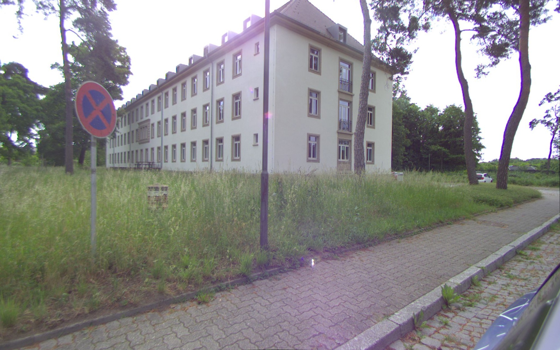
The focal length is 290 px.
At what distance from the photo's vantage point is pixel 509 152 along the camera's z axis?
15.9 meters

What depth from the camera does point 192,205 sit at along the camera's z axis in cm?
485

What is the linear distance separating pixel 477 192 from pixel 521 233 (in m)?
6.95

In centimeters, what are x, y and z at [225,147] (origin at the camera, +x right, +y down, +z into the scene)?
(-467, -213, 2646)

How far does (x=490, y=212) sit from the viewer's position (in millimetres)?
9596

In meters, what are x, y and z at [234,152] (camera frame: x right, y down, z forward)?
(-3.68, -1.66, 25.62)

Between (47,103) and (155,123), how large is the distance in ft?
52.0

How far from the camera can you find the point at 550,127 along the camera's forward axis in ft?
185

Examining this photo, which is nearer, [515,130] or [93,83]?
[93,83]

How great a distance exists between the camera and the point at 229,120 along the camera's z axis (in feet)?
84.9

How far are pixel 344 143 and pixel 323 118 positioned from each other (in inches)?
138

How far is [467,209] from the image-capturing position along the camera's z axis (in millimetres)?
9080

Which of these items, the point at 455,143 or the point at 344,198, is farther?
the point at 455,143

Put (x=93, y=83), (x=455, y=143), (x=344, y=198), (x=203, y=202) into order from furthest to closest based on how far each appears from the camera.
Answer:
(x=455, y=143), (x=344, y=198), (x=203, y=202), (x=93, y=83)

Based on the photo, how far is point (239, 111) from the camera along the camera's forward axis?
82.4ft

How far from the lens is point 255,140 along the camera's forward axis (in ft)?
75.7

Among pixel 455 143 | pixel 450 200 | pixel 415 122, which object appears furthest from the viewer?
pixel 415 122

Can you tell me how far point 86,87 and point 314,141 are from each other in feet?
70.5

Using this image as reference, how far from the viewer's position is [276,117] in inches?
828

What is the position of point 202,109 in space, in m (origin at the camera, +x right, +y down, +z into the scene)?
(-7.68, -6.21, 30.07)

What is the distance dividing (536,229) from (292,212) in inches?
248

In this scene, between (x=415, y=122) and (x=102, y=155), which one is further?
(x=102, y=155)

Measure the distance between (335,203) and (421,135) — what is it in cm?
7062
